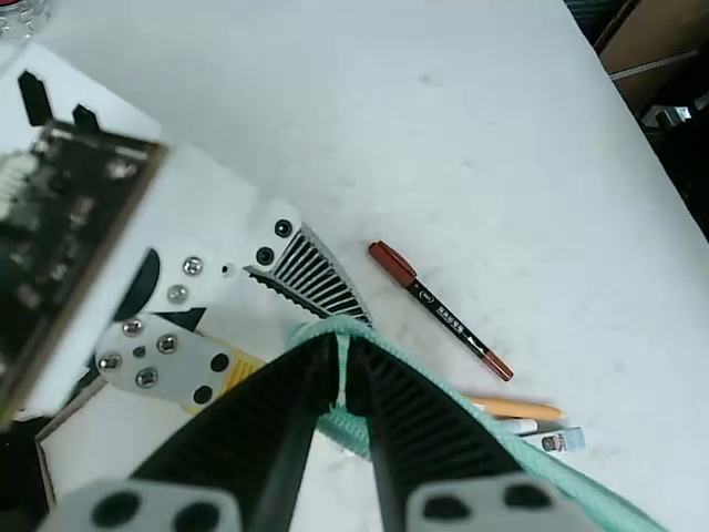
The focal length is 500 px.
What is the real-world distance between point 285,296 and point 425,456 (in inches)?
3.68

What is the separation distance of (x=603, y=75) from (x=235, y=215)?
1.548ft

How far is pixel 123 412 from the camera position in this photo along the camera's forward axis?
0.963 ft

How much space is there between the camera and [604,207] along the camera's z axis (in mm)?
442

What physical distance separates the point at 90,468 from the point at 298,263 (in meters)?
0.21

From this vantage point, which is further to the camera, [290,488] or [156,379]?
[156,379]

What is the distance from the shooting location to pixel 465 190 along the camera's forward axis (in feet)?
1.34

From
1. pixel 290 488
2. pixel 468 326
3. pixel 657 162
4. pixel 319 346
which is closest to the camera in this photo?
pixel 290 488

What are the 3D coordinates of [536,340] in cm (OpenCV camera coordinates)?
(13.2, 5.7, 38.3)

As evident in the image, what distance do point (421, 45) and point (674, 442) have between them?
1.263 feet

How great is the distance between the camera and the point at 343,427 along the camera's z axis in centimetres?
13.4

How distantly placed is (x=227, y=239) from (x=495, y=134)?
1.125 feet

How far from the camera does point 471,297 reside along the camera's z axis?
1.243ft

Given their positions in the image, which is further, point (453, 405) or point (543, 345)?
point (543, 345)

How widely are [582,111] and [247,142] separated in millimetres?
312

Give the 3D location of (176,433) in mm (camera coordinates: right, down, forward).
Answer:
(-34, 30, 91)

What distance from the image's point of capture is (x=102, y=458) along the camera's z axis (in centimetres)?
28.3

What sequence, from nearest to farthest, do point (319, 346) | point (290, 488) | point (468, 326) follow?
point (290, 488) → point (319, 346) → point (468, 326)

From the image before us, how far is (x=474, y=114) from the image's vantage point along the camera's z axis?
1.420 ft

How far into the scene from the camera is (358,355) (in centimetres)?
12.6

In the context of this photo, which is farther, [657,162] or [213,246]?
[657,162]

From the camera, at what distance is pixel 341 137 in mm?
389

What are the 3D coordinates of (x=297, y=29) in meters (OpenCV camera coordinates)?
(-0.055, -0.192, 0.406)
